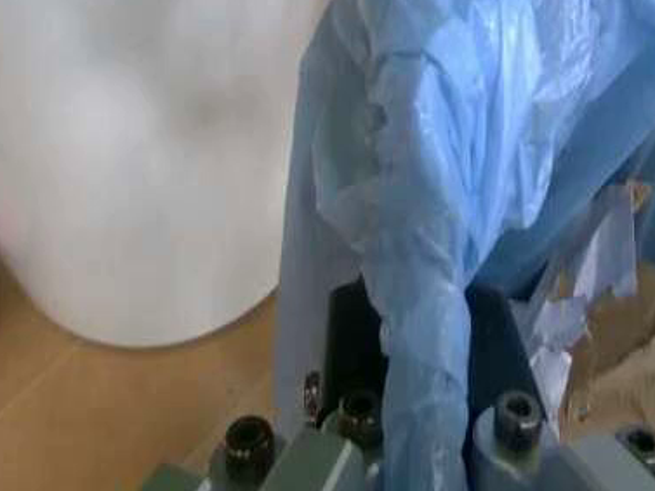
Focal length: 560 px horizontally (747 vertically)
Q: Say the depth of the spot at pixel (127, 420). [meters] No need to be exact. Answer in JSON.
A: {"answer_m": 0.50}
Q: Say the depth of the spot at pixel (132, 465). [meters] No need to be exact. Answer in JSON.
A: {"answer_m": 0.48}
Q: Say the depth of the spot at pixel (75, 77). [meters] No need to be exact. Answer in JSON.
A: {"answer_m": 0.33}
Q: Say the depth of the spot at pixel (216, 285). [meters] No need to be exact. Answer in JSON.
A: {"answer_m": 0.49}
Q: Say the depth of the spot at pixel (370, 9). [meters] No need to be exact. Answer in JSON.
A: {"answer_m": 0.10}
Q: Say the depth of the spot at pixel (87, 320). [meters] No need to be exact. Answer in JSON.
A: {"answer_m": 0.50}
